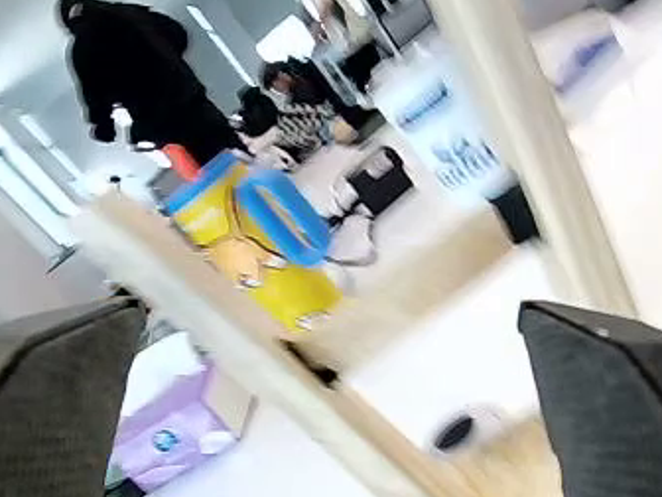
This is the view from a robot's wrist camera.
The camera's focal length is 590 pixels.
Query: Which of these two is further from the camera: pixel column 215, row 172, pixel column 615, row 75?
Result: Pixel column 615, row 75
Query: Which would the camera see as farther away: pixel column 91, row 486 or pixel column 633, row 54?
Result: Pixel column 633, row 54
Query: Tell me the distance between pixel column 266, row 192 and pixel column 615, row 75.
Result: 44.6 centimetres
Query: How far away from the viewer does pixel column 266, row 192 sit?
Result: 50.9 centimetres
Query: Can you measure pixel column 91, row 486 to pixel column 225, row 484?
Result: 45.4 centimetres
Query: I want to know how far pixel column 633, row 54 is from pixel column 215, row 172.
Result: 51.3 centimetres
